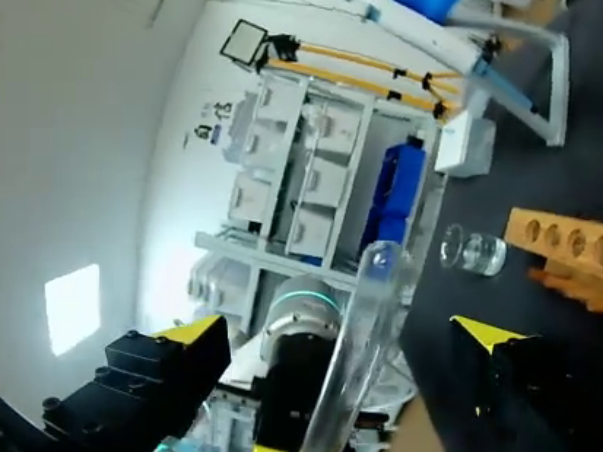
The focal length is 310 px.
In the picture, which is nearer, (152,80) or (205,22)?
(152,80)

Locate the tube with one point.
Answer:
(361,331)

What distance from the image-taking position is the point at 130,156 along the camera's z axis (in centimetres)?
218.7

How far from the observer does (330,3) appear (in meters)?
2.13

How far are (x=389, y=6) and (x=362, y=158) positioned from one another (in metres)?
2.13

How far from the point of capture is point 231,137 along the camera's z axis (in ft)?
7.82

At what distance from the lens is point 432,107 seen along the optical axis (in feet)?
5.20

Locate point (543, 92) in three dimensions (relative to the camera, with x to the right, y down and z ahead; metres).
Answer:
(0.346, -0.193, 0.312)

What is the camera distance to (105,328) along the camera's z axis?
2298 millimetres

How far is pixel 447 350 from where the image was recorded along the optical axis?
1.517ft

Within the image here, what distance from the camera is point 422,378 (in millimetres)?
523

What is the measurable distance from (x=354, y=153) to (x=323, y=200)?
32.8 cm

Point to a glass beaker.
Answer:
(472,251)

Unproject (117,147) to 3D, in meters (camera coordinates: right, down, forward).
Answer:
(-1.414, -0.563, 1.987)

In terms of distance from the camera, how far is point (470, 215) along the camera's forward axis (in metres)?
0.52

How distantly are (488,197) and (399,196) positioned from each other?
4.192 ft

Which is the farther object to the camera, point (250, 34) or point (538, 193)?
point (250, 34)

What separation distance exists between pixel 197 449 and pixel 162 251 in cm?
211.3

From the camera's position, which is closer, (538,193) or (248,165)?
(538,193)
